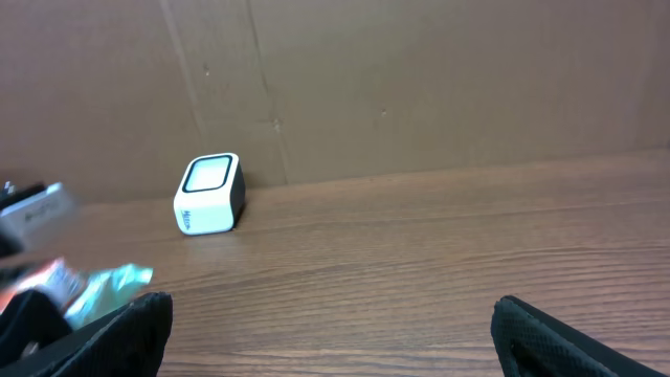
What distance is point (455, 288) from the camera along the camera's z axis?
0.35 meters

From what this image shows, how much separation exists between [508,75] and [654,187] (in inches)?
9.97

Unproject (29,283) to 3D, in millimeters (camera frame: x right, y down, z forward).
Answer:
(-151, 48, 168)

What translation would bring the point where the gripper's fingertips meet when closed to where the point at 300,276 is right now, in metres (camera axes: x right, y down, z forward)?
(-0.036, 0.071, 0.306)

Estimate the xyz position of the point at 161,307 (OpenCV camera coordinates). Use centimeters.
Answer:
(-4.6, 3.3, 9.2)

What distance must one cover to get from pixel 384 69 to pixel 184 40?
336 millimetres

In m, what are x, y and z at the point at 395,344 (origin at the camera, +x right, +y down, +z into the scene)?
(0.056, 0.138, 0.298)

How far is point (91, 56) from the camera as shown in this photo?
1.932ft

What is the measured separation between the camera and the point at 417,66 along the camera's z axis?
548 millimetres

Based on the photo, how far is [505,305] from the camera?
89 mm

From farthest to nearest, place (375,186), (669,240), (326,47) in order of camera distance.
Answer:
(375,186) > (326,47) > (669,240)

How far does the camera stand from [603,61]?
52.1 cm

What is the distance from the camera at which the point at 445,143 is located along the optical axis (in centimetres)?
59.8

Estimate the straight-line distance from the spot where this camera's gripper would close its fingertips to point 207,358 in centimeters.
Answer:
27.5

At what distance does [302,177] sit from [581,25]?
50.8 centimetres

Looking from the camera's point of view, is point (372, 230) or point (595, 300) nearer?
point (595, 300)

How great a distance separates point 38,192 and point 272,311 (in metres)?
0.23

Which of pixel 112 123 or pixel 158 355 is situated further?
pixel 112 123

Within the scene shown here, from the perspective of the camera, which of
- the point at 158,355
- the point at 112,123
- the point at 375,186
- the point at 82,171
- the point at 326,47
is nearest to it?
the point at 158,355

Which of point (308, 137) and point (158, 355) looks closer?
point (158, 355)

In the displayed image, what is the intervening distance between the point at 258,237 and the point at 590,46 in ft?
1.91

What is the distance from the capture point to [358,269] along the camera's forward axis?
39.8cm

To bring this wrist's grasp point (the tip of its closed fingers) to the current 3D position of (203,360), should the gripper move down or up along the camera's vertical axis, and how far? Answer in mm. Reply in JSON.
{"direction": "down", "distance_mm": 126}

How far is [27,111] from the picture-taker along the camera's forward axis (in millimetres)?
648

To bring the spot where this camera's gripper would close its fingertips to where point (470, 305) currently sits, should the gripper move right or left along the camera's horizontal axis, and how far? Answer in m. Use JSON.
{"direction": "right", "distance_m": 0.133}

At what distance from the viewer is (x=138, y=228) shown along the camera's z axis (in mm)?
579

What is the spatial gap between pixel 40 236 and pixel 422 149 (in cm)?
53.6
